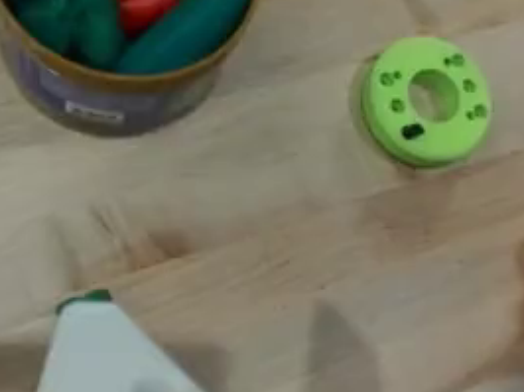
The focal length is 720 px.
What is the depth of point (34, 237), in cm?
40.9
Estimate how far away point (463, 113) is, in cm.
47.7
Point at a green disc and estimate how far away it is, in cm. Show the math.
Pixel: (422, 67)
Endpoints: (380, 57), (472, 149)
Size in pixels = sqrt((472 - 380)**2 + (149 - 57)**2) = 130 px
Real size ~ 8.5 cm
Depth = focal length * real size / size in pixels = 720 * 8.5 / 130 = 47.1 cm
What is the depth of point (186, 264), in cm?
42.7
